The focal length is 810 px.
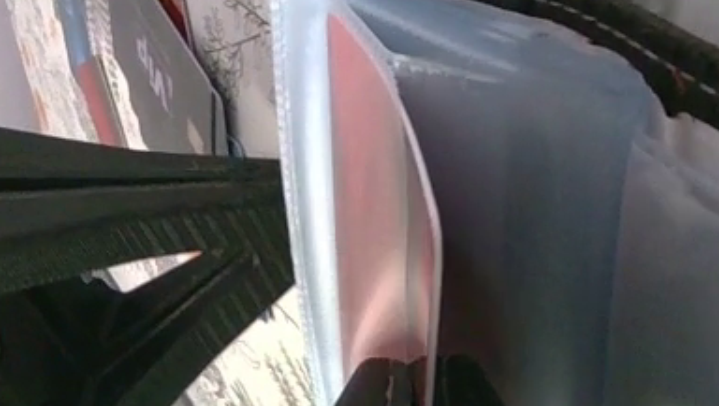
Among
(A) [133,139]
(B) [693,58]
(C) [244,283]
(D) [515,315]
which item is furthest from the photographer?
(A) [133,139]

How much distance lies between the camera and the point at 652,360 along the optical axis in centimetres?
8.4

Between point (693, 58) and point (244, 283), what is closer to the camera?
point (693, 58)

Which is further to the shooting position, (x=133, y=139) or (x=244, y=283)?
(x=133, y=139)

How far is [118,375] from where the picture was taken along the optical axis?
0.540 feet

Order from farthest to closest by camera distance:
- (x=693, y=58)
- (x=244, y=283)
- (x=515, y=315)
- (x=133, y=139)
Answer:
(x=133, y=139) → (x=244, y=283) → (x=515, y=315) → (x=693, y=58)

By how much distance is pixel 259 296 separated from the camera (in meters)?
0.16

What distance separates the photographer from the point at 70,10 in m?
0.35

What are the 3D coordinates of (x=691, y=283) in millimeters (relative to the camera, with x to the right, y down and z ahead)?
(32, 8, 77)

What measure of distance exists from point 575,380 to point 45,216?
0.09 meters

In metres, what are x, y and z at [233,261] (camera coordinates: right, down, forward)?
(-0.024, 0.011, 0.160)

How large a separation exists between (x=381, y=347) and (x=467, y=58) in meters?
0.04

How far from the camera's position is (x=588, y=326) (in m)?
0.09

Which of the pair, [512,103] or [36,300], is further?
[36,300]

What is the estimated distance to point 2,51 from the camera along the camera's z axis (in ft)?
1.89

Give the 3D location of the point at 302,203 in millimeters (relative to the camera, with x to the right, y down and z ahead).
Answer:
(-9, 0, 127)

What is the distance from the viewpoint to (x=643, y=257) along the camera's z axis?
81mm

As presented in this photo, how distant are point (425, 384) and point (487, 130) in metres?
0.03

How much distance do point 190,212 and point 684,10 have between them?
0.316 ft

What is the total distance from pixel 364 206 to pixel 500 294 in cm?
2.4

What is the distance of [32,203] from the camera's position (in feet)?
0.47

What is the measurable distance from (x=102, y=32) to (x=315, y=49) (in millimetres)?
218

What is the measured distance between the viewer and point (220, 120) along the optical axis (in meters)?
0.20
